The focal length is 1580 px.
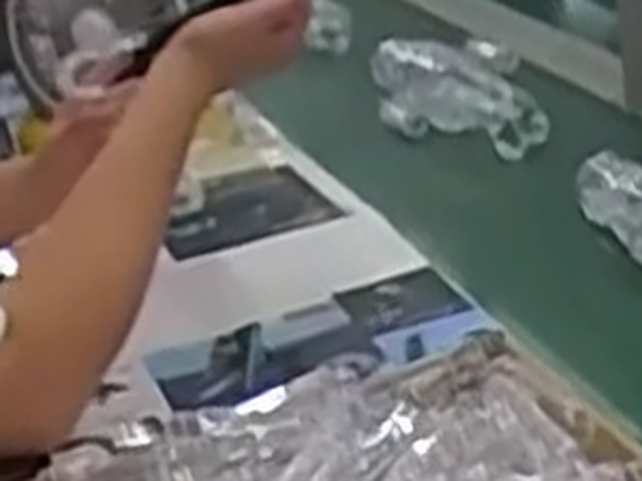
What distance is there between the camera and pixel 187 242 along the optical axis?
1303 mm

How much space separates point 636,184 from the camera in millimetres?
1109

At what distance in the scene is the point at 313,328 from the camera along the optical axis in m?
1.090

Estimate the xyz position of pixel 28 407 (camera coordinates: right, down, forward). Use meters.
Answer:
(-0.168, 0.098, 0.965)

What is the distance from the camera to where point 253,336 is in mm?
1079

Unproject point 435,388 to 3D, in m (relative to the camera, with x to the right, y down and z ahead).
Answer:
(0.061, 0.078, 0.841)

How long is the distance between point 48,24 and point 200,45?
57.9cm

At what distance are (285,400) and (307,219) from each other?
0.428m

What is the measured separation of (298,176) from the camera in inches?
53.83

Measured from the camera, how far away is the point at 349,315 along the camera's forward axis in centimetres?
109.5

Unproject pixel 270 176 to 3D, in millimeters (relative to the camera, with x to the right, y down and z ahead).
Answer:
(-41, -55, 1369)

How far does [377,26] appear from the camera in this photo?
5.709ft

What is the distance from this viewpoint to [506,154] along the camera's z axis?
136.3 cm

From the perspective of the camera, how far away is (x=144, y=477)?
30.68 inches

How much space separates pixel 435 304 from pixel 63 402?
275 mm
